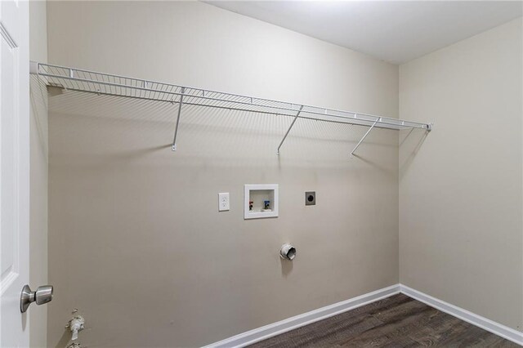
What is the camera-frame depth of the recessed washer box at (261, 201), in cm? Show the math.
Opposite edges: (261, 184), (261, 218)
Physical span parallel to the image plane ≈ 26.1 cm
Apparent span = 218 − 184 = 34 px
Focal length ≈ 240 px
Depth = focal length × physical span / apparent span = 240 × 26.1 / 34 = 184.2 cm
